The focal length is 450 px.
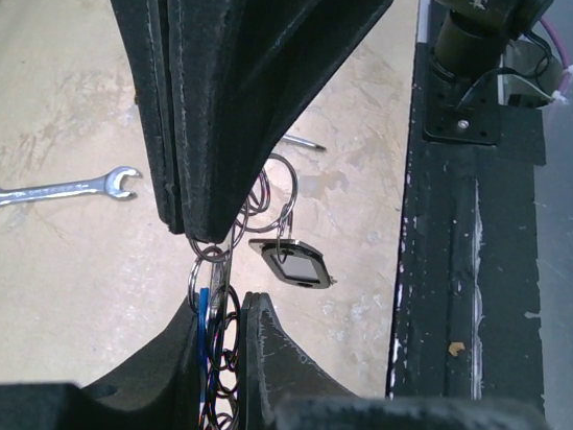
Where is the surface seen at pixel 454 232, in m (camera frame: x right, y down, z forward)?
(0.147, 0.015, 0.403)

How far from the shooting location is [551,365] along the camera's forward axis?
35.1 cm

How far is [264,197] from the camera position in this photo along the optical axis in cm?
41.3

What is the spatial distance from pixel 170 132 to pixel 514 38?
15.71 inches

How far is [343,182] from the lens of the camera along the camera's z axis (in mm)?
431

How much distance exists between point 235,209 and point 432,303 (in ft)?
1.01

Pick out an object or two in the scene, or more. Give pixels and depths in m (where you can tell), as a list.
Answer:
- small rectangular tag (290, 265)
- keyring (221, 279)
- polished open-ended wrench (55, 190): 0.424 m
- bright wire split ring (277, 195)

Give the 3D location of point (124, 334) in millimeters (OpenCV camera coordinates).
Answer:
(-136, 100, 365)

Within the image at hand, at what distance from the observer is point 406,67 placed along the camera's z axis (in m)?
0.49

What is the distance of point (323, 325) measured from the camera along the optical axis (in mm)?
371

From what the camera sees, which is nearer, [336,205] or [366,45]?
[336,205]

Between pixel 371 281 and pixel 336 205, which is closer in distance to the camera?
pixel 371 281

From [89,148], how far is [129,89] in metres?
0.08

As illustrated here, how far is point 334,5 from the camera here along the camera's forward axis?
0.351ft

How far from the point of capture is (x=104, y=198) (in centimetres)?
42.1

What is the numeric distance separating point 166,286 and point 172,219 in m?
0.30

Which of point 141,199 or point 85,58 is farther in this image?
point 85,58

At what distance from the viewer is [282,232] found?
40.2 cm
